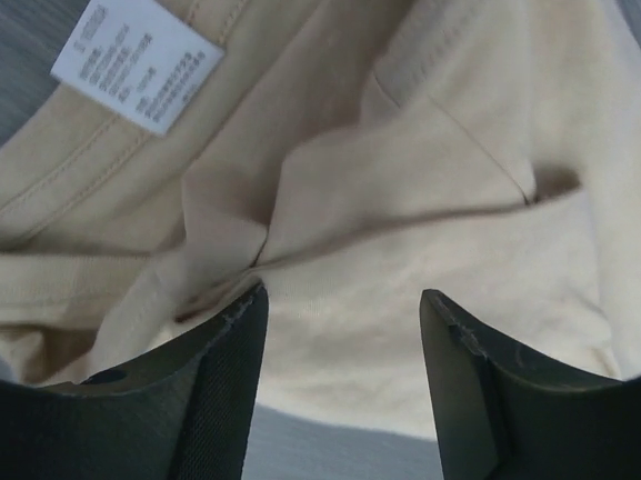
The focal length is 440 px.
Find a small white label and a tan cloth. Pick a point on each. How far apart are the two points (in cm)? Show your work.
Small white label: at (129, 53), depth ≈ 11.6 cm
Tan cloth: at (504, 169), depth ≈ 16.9 cm
Difference across the image ≈ 12.1 cm
Depth difference = 16.9 - 11.6 = 5.3 cm
Total distance = √(difference across the image² + depth difference²) = √(12.1² + 5.3²) = 13.2 cm
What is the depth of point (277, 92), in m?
0.135
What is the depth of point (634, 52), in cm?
16.8
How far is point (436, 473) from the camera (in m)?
0.313
